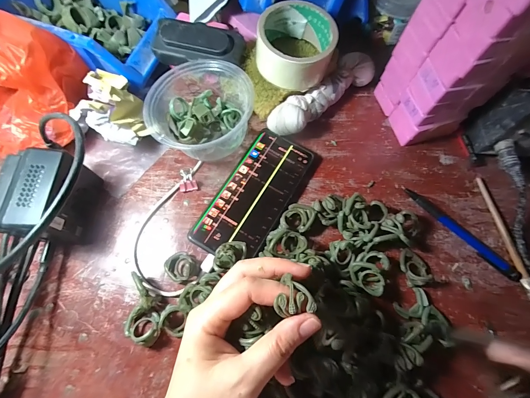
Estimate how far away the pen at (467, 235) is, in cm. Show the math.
Edges: (404, 187), (519, 279)
True span parallel to the image plane ≈ 16.5 cm
Span in the image = √((519 − 404)² + (279 − 187)²) = 147 px
Focal length ≈ 270 px
Depth = focal length × true span ÷ span in the image = 270 × 16.5 ÷ 147 = 30.3 cm
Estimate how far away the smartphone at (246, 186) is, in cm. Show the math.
Edges: (291, 141), (211, 254)
True span parallel to the image plane ≈ 15.9 cm
Span in the image = √((291 − 211)² + (254 − 141)²) = 138 px
Depth = focal length × true span ÷ span in the image = 270 × 15.9 ÷ 138 = 31.1 cm
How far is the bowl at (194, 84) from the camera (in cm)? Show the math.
Edges: (142, 110), (253, 110)
True span parallel to the image plane ≈ 12.7 cm
Span in the image = 253 − 142 = 111 px
Depth = focal length × true span ÷ span in the image = 270 × 12.7 ÷ 111 = 30.9 cm
